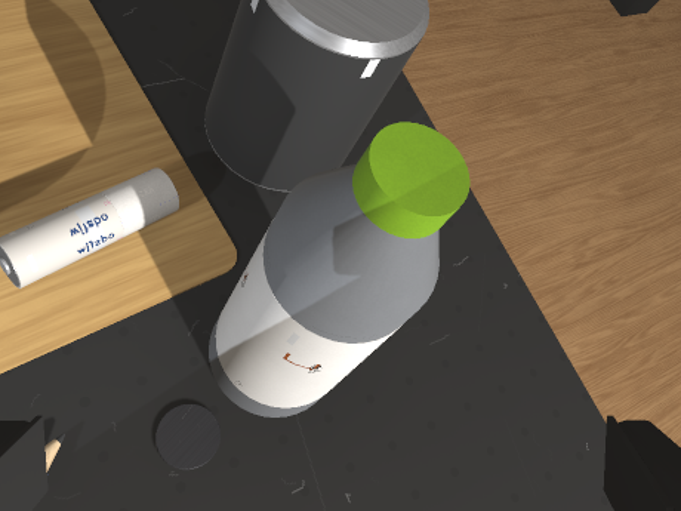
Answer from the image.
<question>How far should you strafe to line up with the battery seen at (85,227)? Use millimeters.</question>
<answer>110mm left</answer>
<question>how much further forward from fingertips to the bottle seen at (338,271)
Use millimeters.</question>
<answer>97mm</answer>
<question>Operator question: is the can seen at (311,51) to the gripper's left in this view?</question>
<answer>Yes</answer>
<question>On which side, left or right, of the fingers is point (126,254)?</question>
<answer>Left</answer>
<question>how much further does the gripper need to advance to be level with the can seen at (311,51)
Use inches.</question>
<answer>6.7in</answer>
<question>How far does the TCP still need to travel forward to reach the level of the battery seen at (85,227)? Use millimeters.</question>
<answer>175mm</answer>
